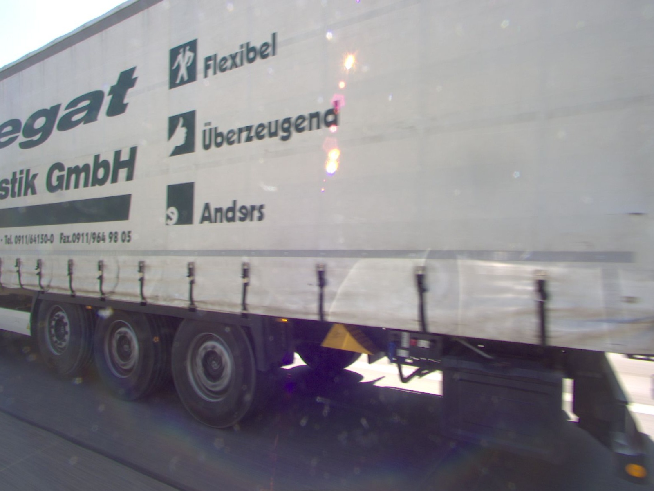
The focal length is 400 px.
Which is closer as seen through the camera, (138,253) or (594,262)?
(594,262)

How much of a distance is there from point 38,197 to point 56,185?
485 mm

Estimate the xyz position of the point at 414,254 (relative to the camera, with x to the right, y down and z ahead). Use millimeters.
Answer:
(524, 53, 2449)

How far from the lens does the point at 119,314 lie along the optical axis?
4.41 metres

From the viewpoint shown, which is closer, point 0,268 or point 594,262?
point 594,262

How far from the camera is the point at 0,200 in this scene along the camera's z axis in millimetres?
5416

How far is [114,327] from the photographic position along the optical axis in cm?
427

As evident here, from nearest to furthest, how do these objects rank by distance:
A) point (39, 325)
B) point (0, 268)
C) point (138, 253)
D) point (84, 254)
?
1. point (138, 253)
2. point (84, 254)
3. point (39, 325)
4. point (0, 268)

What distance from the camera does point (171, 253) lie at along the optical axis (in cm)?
362

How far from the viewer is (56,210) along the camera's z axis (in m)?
4.67

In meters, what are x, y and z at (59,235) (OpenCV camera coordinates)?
(-3.17, -0.11, 4.60)

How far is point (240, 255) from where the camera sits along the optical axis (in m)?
3.19

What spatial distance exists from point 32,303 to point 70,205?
13.8 feet

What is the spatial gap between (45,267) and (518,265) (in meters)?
5.13

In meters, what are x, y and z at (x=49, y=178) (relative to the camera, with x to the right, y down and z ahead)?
(-3.41, -0.78, 4.77)

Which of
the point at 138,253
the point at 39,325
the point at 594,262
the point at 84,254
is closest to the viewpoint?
the point at 594,262

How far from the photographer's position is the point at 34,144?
4.96 meters

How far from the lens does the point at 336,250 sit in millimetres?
2708

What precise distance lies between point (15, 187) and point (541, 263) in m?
6.15

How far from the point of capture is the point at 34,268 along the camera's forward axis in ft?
16.0

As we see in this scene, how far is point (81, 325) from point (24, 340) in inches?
136

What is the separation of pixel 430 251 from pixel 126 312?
3642mm

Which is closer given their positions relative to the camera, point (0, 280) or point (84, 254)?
point (84, 254)
